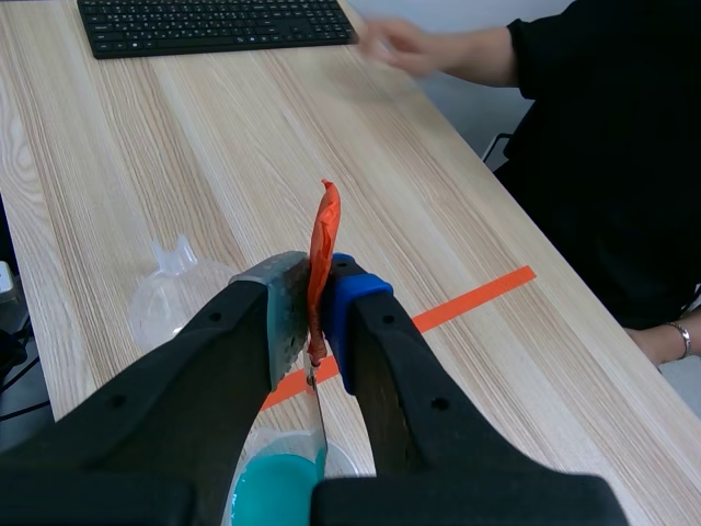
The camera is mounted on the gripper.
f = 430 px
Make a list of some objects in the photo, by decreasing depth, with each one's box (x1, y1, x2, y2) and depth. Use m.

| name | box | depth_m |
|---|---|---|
| black keyboard | [78, 0, 354, 59] | 0.592 |
| orange tape strip | [262, 266, 536, 410] | 0.408 |
| clear plastic lid | [128, 235, 237, 352] | 0.408 |

